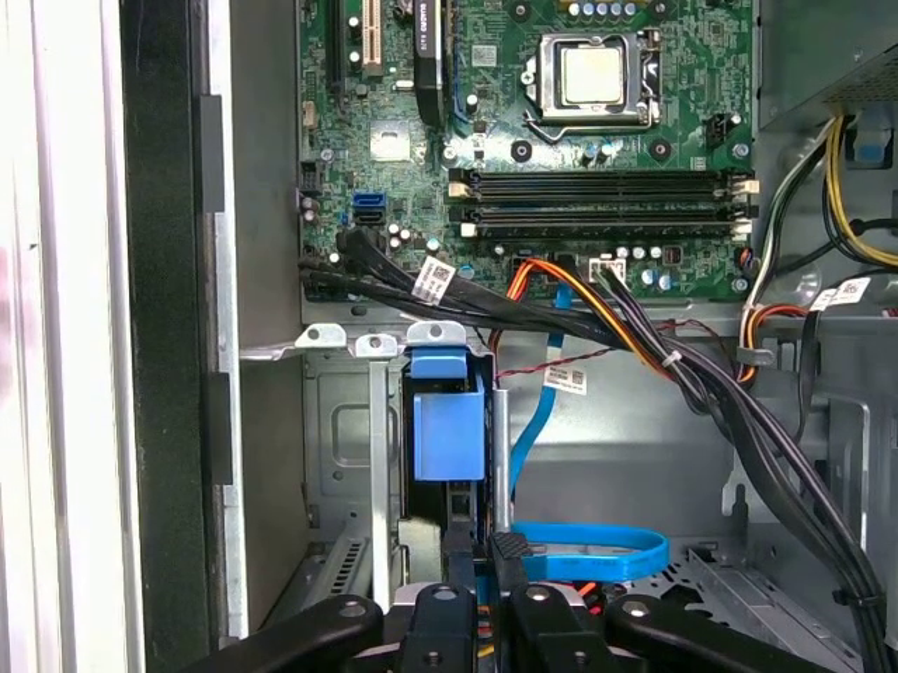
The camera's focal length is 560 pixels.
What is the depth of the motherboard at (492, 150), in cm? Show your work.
Physical span ≈ 24.4 cm
Opposite edges: (300, 150), (751, 150)
Span in pixels = 751 − 300 = 451 px
Depth = focal length × physical span ÷ span in pixels = 560 × 24.4 ÷ 451 = 30.3 cm
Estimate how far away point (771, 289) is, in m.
0.31
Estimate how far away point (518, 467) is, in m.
0.27
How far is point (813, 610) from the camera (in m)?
0.26
